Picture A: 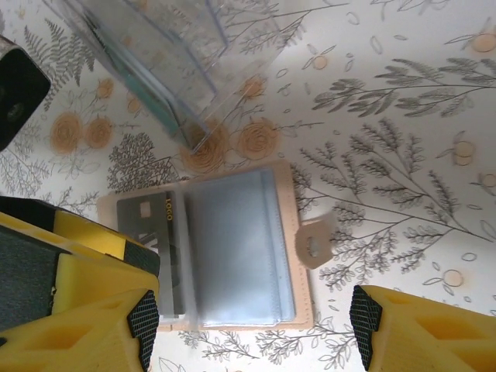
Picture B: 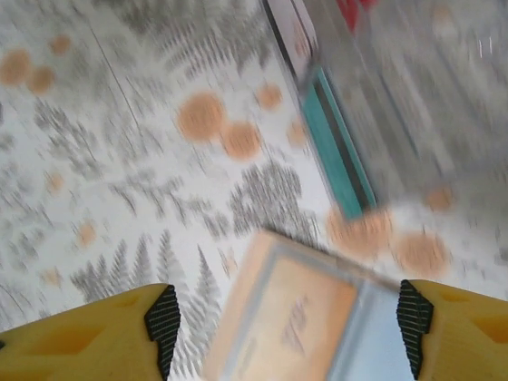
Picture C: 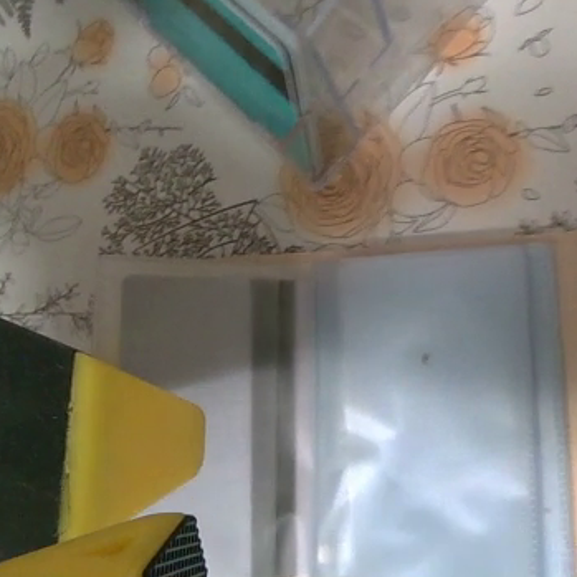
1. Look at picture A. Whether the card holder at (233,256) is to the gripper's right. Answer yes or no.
no
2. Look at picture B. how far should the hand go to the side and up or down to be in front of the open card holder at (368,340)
right by 4.9 cm and down by 11.0 cm
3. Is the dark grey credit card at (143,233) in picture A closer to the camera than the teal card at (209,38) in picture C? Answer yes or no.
no
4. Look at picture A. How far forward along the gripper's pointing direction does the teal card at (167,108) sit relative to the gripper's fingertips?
about 11.4 cm
